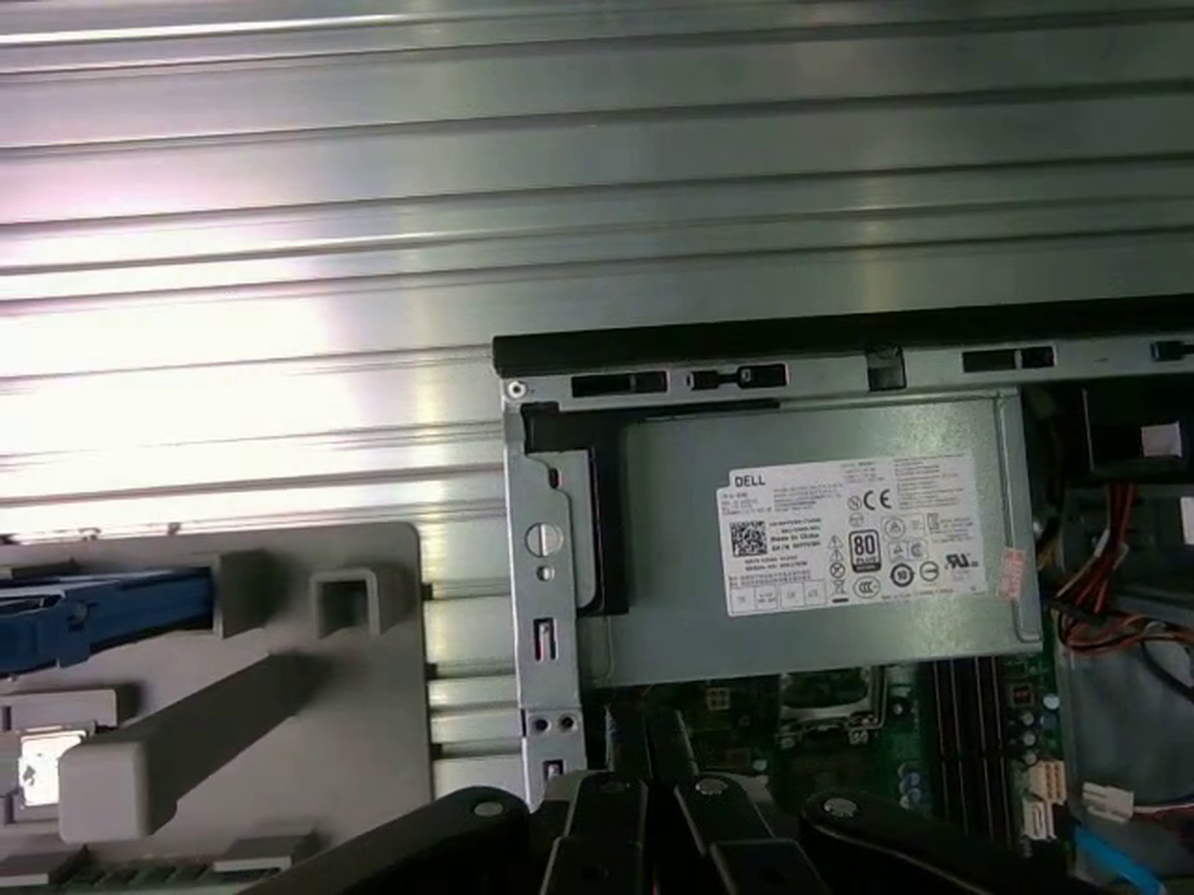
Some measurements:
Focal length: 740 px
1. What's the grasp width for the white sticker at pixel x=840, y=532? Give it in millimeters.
I'd put it at 42mm.
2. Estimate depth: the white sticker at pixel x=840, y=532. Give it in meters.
I'd say 0.216m.
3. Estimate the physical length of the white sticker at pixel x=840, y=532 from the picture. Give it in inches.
Best guess, 3.0in.
